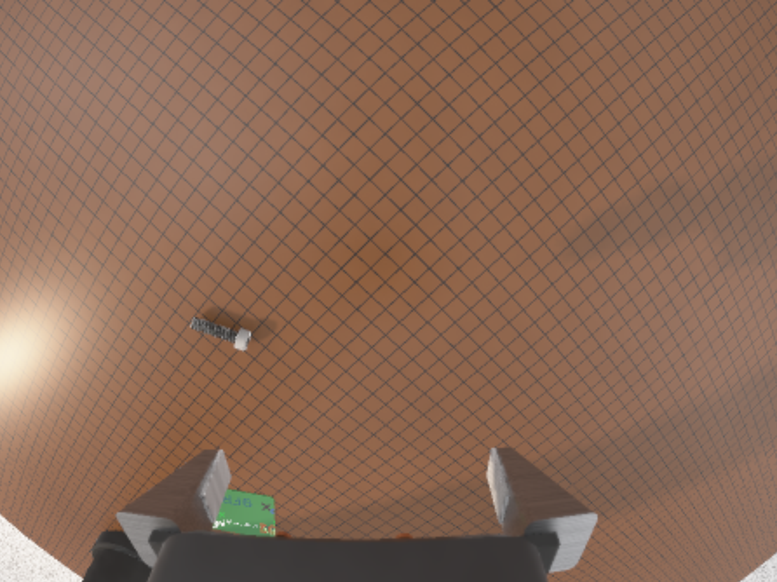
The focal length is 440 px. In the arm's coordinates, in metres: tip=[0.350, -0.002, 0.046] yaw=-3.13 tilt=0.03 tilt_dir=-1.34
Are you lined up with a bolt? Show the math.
Bolt: at (223, 333)
Where the gripper would land: (366, 345)
Gap right in the image ≈ -0.083 m
Gap up in the image ≈ 0.014 m
Image right, in the arm's axes = (cos(yaw), sin(yaw)) = (cos(-3.13), sin(-3.13)) = (-1.000, -0.012)
Image up, in the arm's axes = (-sin(yaw), cos(yaw)) = (0.012, -1.000)
Move = gap right × image right + gap up × image up = -0.083 × (-1.000, -0.012) + 0.014 × (0.012, -1.000) = (0.083, -0.013) m
Target = tip + move = (0.350, -0.002) + (0.083, -0.013) = (0.433, -0.015) m
Length of the move = √(0.083² + (-0.013)²) = 0.084 m
Lined up (within 0.02 m)? 0.084 ≥ 0.02, so no
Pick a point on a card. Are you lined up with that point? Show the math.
Card: at (246, 514)
Where the gripper would land: (366, 345)
Gap right in the image ≈ -0.104 m
Gap up in the image ≈ -0.150 m
Image right, in the arm's axes = (cos(yaw), sin(yaw)) = (cos(-3.13), sin(-3.13)) = (-1.000, -0.012)
Image up, in the arm's axes = (-sin(yaw), cos(yaw)) = (0.012, -1.000)
Move = gap right × image right + gap up × image up = -0.104 × (-1.000, -0.012) + (-0.150) × (0.012, -1.000) = (0.102, 0.151) m
Target = tip + move = (0.350, -0.002) + (0.102, 0.151) = (0.452, 0.149) m
Length of the move = √(0.102² + 0.151²) = 0.182 m
Lined up (within 0.02 m)? 0.182 ≥ 0.02, so no
